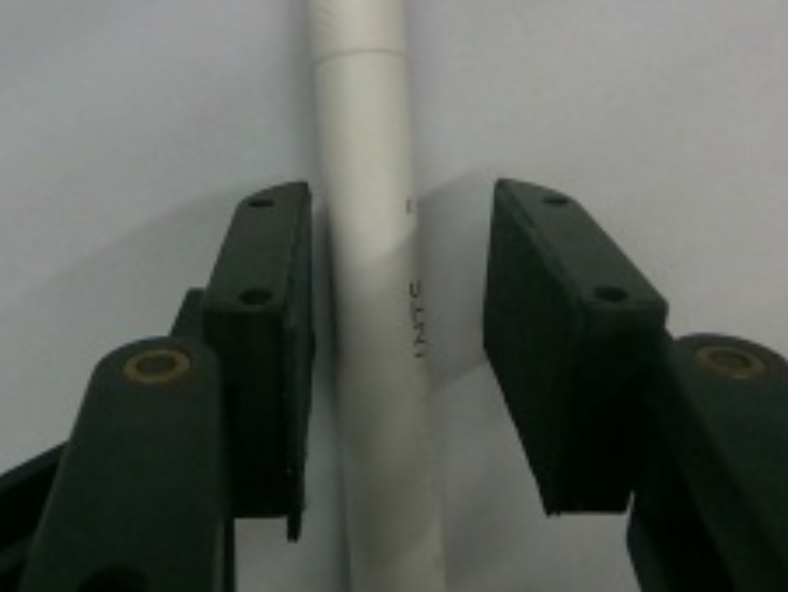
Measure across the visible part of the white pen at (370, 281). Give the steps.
Real size ~ 1.1 cm
Opposite edges: (334, 284), (414, 278)
Size in pixels = sqrt((414 - 334)**2 + (284 - 278)**2) = 80 px
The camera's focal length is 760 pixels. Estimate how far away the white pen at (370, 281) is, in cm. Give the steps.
Depth = focal length * real size / size in pixels = 760 * 1.1 / 80 = 10.5 cm
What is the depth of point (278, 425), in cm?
7.8
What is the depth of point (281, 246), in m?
0.086
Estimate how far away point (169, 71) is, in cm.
11.4
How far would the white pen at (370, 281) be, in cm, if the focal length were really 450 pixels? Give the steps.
Depth = focal length * real size / size in pixels = 450 * 1.1 / 80 = 6.2 cm
